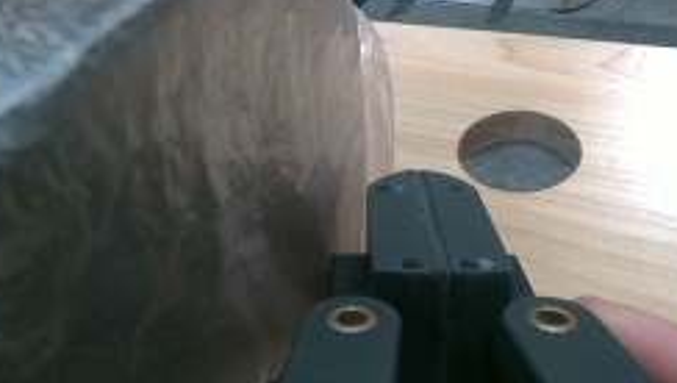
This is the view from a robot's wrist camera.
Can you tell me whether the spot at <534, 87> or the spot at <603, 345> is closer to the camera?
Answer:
The spot at <603, 345>.
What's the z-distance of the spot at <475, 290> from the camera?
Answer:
81 mm.
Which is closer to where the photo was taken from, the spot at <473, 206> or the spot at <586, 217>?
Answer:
The spot at <473, 206>.
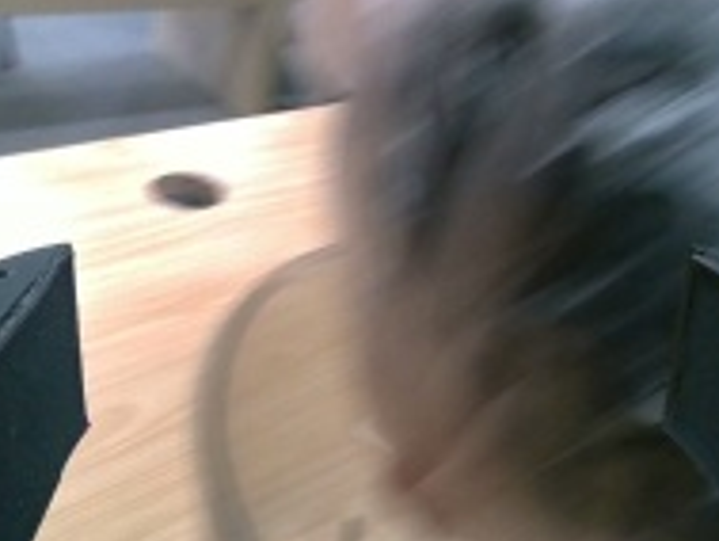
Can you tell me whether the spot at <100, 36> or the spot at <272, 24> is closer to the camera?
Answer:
The spot at <272, 24>.
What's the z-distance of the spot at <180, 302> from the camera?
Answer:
449 mm.
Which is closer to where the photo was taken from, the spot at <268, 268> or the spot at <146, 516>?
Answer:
The spot at <146, 516>.
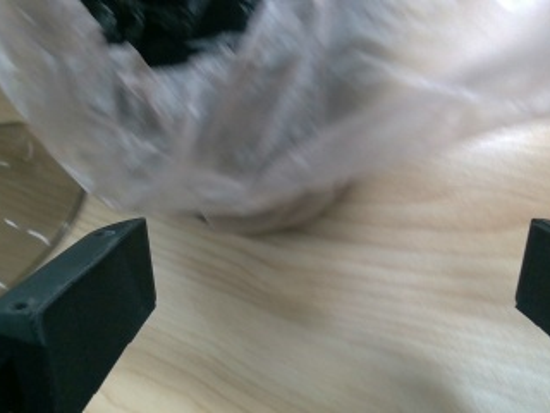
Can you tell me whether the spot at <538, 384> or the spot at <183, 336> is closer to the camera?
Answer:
The spot at <538, 384>.
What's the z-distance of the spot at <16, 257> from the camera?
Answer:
184 mm.
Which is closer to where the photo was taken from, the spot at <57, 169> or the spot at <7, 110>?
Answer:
The spot at <57, 169>.
